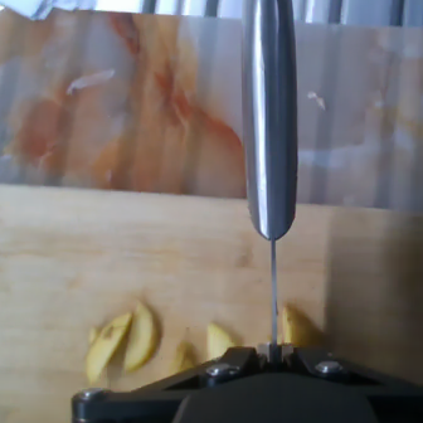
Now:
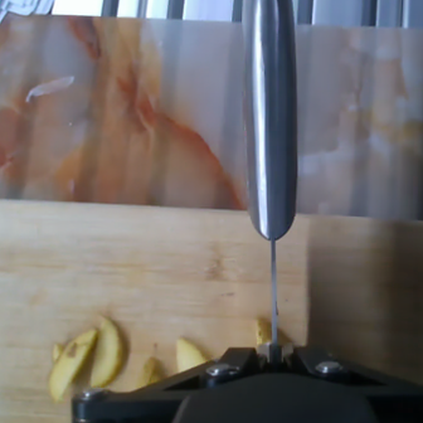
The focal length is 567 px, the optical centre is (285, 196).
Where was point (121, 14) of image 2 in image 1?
[159, 11]
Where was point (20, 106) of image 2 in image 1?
[62, 98]
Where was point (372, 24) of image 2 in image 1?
[399, 24]
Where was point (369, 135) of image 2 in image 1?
[394, 131]
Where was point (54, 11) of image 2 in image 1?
[97, 7]
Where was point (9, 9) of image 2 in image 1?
[54, 4]
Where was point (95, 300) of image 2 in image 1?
[131, 283]
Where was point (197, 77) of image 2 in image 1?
[228, 73]
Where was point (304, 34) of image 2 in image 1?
[333, 33]
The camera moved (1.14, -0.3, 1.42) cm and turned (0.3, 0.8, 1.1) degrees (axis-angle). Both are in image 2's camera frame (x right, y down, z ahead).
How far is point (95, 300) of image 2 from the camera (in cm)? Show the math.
In image 1: (131, 283)
Lens distortion: small
Corrected for the turn = (131, 283) rotated by (-0.3, -0.8, -1.1) degrees = (124, 289)
Shift in x = 124 - 95 = 29 px
Pixels from centre = 124 - 285 = -161 px
Depth = (focal length × move right - pixels from centre × move ahead) / shift = (567 × 1.14 - (-161) × 1.42) / 29 = (646.38 - (-228.62)) / 29 = 875 / 29 = 30.2 cm
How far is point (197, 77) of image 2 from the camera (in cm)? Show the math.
In image 1: (228, 73)
Lens distortion: small
Corrected for the turn = (228, 73) rotated by (-0.3, -0.8, -1.1) degrees = (218, 77)
Shift in x = 218 - 197 = 21 px
Pixels from centre = 218 - 285 = -67 px
Depth = (focal length × move right - pixels from centre × move ahead) / shift = (567 × 1.14 - (-67) × 1.42) / 21 = (646.38 - (-95.14)) / 21 = 741.52 / 21 = 35.3 cm
